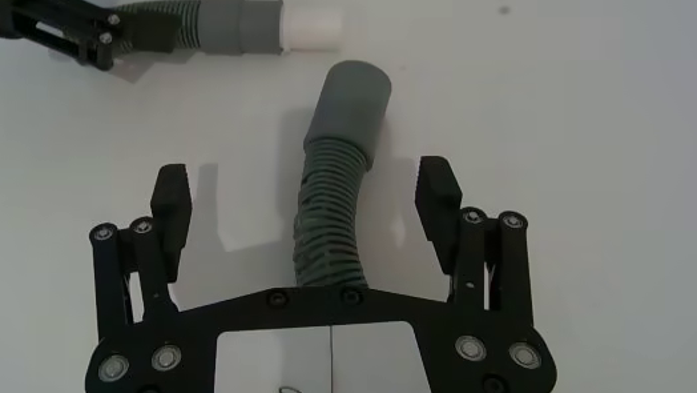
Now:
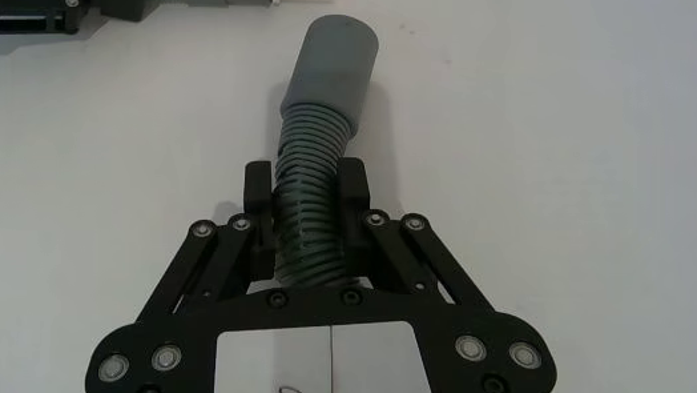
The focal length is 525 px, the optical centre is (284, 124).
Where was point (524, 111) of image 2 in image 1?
[514, 154]
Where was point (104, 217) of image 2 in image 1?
hidden
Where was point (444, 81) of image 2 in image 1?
[441, 126]
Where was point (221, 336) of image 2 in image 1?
on the gripper
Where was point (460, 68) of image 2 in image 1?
[455, 114]
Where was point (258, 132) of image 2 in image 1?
[269, 171]
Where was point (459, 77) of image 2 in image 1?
[454, 123]
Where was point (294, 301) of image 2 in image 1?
on the gripper
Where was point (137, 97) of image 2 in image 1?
[159, 137]
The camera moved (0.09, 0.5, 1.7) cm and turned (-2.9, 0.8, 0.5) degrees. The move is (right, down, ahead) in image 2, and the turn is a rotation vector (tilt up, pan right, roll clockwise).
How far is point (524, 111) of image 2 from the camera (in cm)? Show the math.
Same point in image 1: (514, 154)
Lens distortion: small
Corrected for the turn = (514, 154) rotated by (2.9, -0.8, -0.5) degrees = (505, 125)
Disparity in x = 505 - 524 = -19 px
Pixels from centre = 505 - 284 = 221 px
Depth = (focal length * move right - pixels from centre * move ahead) / disparity = (525 * 0.09 - 221 * 1.7) / (-19) = (47.25 - 375.7) / (-19) = -328.45 / (-19) = 17.3 cm
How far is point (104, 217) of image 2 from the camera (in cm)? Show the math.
Same point in image 1: hidden, so can't triangulate
Depth ~ 17.3 cm
